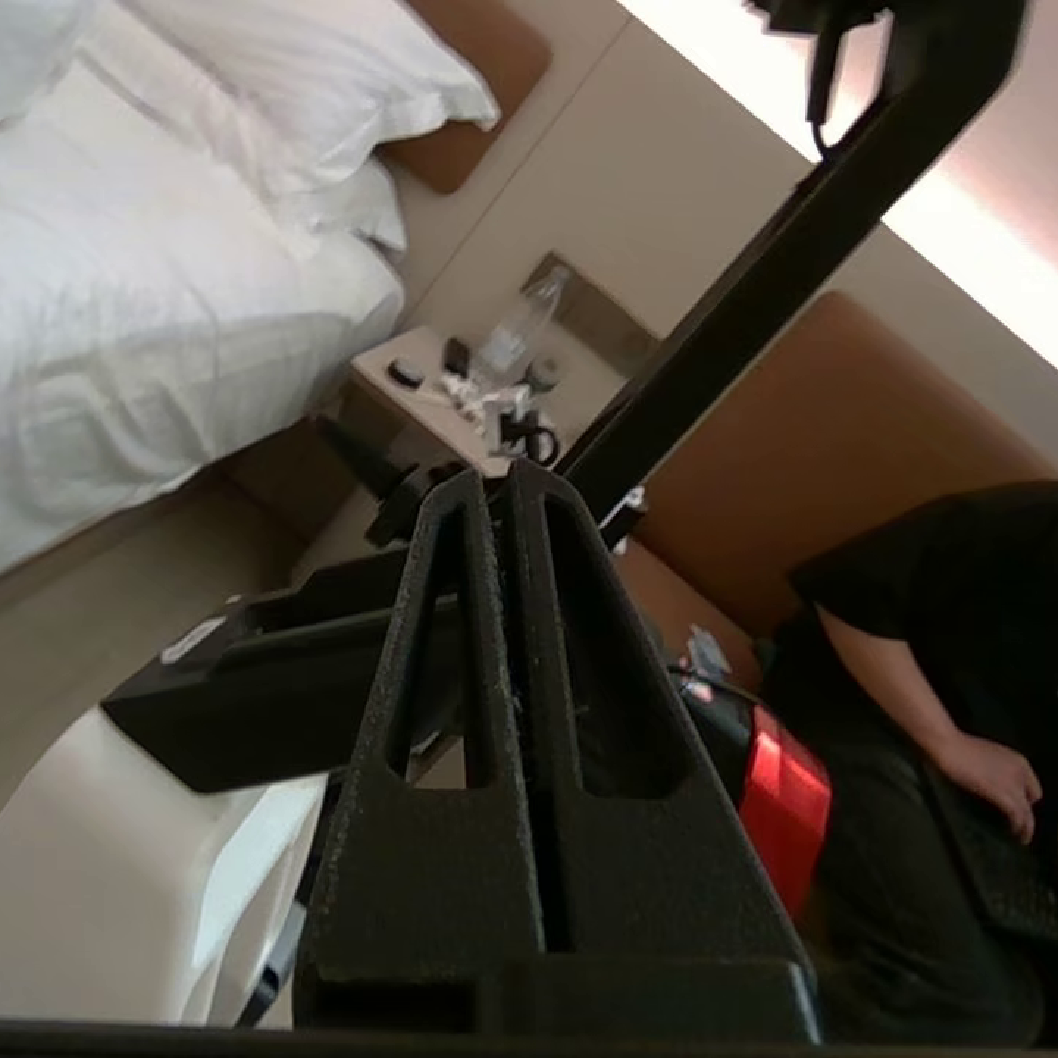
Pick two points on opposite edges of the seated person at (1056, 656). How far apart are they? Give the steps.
True size ≈ 55.2 cm
Edges: (1056, 481), (1056, 936)
Size in pixels = 936 − 481 = 455 px
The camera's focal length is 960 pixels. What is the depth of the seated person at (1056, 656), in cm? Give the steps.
Depth = focal length × true size / size in pixels = 960 × 55.2 / 455 = 116.5 cm
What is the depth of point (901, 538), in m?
1.270
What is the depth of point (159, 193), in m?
1.081
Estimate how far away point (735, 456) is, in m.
1.595
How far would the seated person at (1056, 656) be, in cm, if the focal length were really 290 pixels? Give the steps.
Depth = focal length × true size / size in pixels = 290 × 55.2 / 455 = 35.2 cm
